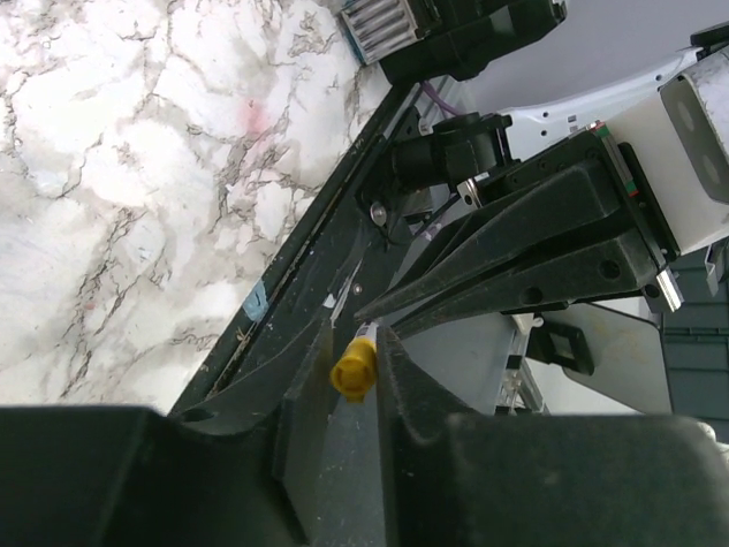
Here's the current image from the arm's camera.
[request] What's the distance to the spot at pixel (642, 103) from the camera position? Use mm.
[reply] 158 millimetres
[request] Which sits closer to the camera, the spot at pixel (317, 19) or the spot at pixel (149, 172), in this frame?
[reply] the spot at pixel (149, 172)
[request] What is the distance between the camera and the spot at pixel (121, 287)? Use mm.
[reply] 300 millimetres
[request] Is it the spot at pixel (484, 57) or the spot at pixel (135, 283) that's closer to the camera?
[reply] the spot at pixel (135, 283)
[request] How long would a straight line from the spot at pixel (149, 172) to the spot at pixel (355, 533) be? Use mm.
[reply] 402 millimetres
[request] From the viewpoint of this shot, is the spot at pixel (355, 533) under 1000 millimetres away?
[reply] yes
